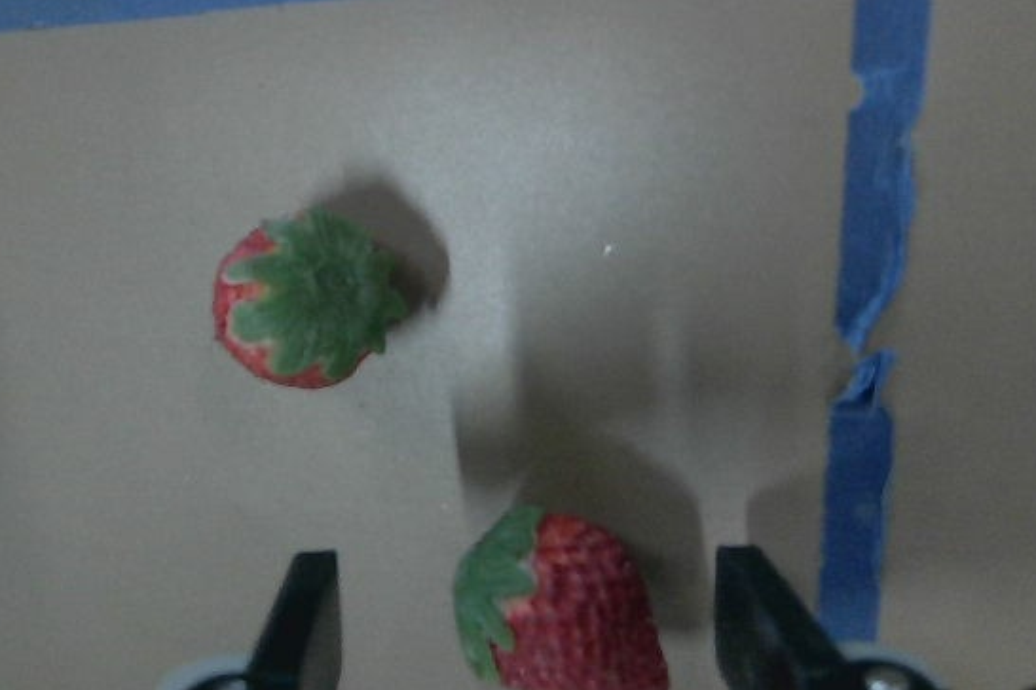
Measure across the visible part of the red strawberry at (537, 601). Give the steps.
Physical span: about 3.7 cm
Opposite edges: (455, 581), (656, 631)
Span in pixels = sqrt((656 - 455)^2 + (631 - 581)^2) = 207 px
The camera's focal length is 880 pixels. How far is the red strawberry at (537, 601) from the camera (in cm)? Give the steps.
Depth = focal length * physical span / span in pixels = 880 * 3.7 / 207 = 15.7 cm
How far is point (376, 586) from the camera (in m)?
0.19
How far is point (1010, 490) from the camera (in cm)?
13.5
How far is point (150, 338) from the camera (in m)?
0.19
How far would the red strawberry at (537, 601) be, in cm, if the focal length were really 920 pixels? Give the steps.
Depth = focal length * physical span / span in pixels = 920 * 3.7 / 207 = 16.4 cm
